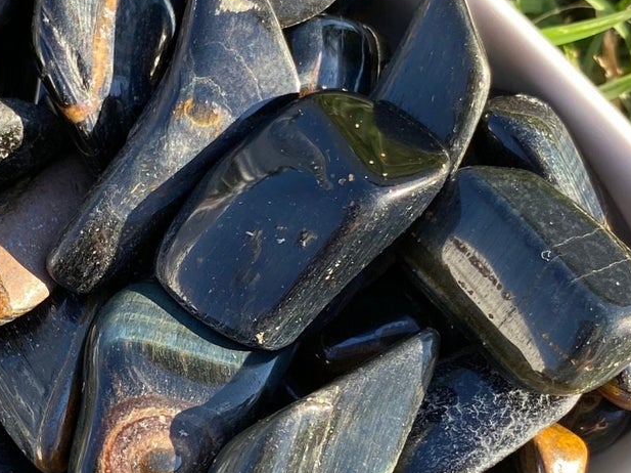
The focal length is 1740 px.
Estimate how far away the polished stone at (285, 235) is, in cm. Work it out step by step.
Edges: (193, 314), (399, 110)
True size: about 3.0 cm
Apparent size = sqrt((399 - 193)^2 + (314 - 110)^2) = 290 px
Distance = focal length * true size / apparent size = 1740 * 3.0 / 290 = 18.0 cm
